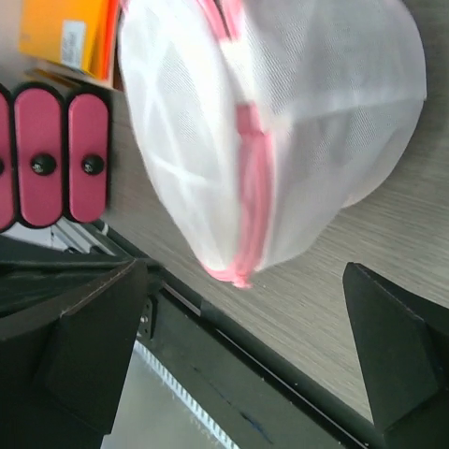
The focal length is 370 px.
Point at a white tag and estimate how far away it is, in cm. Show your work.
Position in the image: (73, 30)
Endpoints: (70, 66), (74, 21)
Size in the image = sqrt((74 - 70)^2 + (66 - 21)^2) = 45 px
Real size ≈ 5.3 cm
Distance = focal length * real size / size in the image = 370 * 5.3 / 45 = 43.6 cm
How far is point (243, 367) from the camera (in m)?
0.386
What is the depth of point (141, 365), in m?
0.554
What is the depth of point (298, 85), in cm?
14.2
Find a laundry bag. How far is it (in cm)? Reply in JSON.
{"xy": [277, 108], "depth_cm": 13.8}
